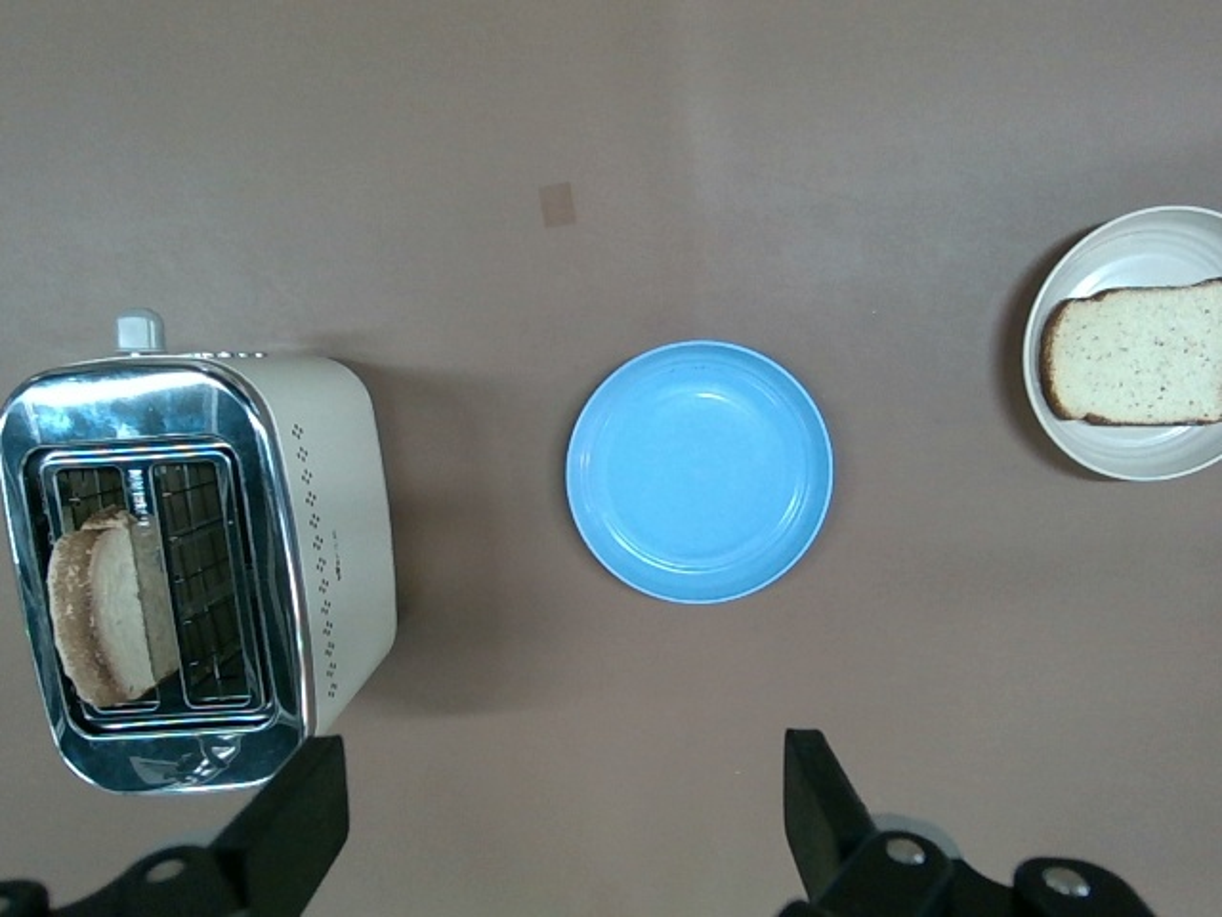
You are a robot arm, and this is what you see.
How wide is the blue plate located at 697,447 from the gripper's point of view? About 19.9 centimeters across.
Could you tell me how far apart the bread slice located at 1131,354 and the blue plate located at 697,447 really are? roughly 32.7 centimeters
